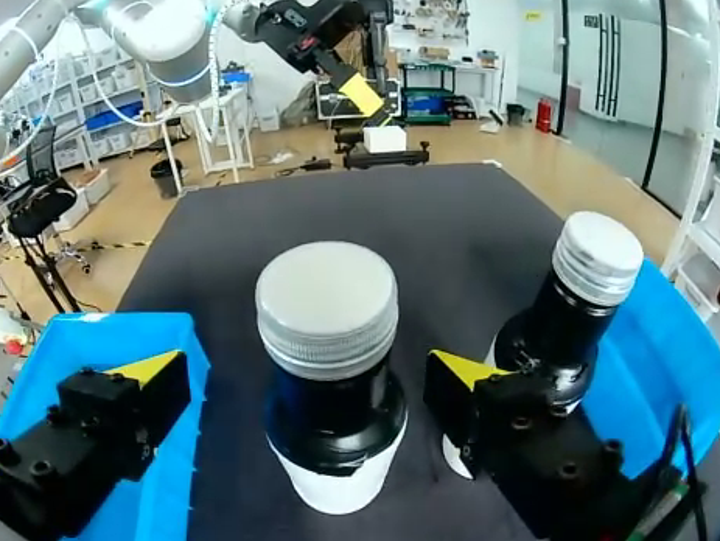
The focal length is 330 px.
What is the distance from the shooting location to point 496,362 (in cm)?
15.2

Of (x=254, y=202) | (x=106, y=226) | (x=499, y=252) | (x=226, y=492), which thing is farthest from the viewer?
(x=106, y=226)

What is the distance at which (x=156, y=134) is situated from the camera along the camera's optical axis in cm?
324.9

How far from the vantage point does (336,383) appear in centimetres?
8.6

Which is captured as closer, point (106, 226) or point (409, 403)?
point (409, 403)

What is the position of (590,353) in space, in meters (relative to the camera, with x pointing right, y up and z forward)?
(0.106, -0.040, 0.121)

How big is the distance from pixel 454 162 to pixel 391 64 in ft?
4.429

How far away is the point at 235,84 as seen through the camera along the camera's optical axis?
7.563 ft

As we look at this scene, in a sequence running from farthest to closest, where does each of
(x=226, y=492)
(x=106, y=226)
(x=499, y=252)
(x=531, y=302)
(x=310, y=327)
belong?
(x=106, y=226), (x=499, y=252), (x=531, y=302), (x=226, y=492), (x=310, y=327)

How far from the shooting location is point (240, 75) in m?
2.537

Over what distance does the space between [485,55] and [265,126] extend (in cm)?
315.2

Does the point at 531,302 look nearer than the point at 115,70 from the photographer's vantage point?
Yes

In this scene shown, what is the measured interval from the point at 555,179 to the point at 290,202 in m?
2.679

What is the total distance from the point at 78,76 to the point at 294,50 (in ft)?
15.576

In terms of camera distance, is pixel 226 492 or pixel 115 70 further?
pixel 115 70

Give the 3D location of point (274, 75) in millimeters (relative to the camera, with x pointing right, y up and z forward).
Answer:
(-988, 2359, 3380)

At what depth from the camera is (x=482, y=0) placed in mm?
3074

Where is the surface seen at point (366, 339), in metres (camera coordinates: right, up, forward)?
(0.002, -0.017, 0.080)

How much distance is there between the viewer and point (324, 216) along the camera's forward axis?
50.4 centimetres

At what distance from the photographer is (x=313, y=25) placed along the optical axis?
0.278m

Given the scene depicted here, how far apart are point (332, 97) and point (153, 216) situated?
86.99 inches

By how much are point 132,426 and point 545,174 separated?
3054 millimetres

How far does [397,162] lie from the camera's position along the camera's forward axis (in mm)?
2434
